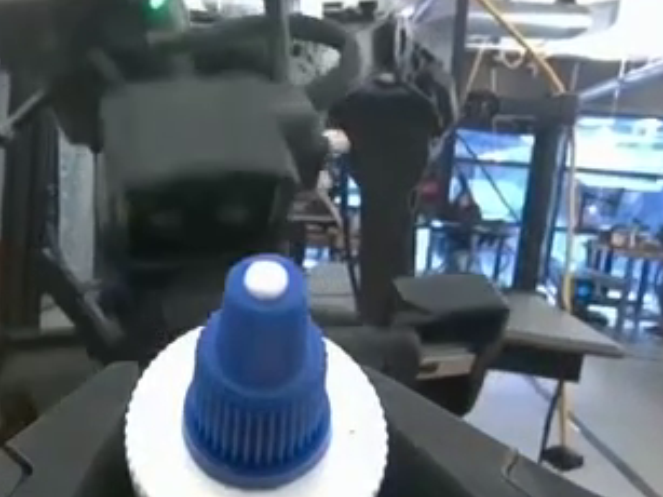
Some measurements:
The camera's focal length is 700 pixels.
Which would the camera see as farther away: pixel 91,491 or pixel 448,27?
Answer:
pixel 448,27
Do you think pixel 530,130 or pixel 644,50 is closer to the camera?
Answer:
pixel 530,130
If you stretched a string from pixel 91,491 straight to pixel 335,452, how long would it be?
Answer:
approximately 27 mm
